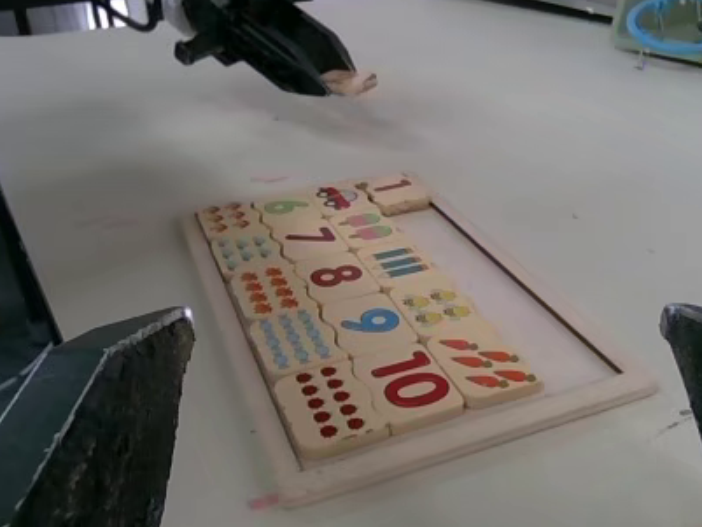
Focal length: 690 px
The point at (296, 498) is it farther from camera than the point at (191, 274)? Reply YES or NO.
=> NO
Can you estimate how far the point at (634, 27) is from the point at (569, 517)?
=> 20.3 inches
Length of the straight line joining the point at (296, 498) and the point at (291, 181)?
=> 8.9 inches
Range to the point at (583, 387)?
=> 8.7 inches
